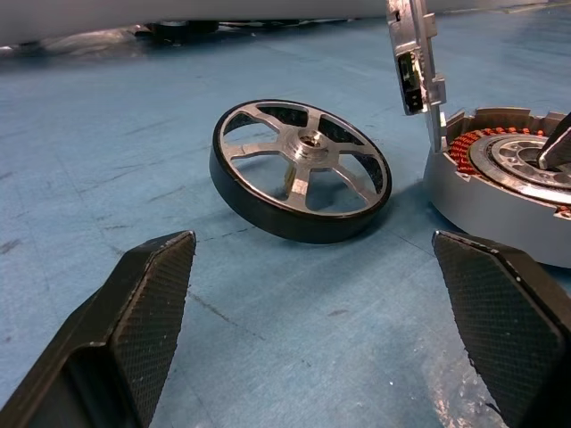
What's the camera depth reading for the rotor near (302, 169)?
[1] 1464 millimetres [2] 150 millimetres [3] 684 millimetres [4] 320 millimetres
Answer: 2
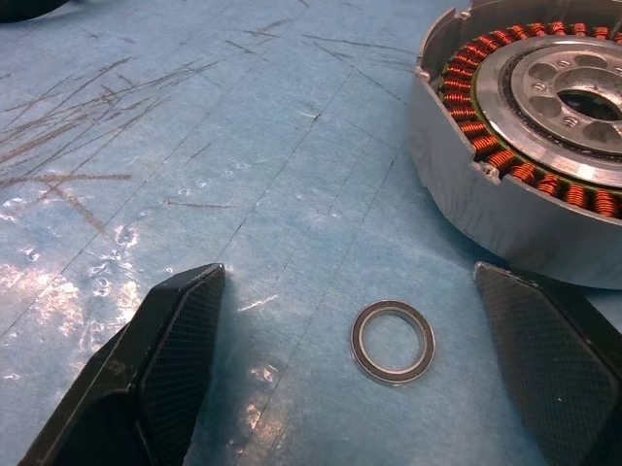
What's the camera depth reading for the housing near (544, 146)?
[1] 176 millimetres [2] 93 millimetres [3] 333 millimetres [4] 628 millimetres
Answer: 2
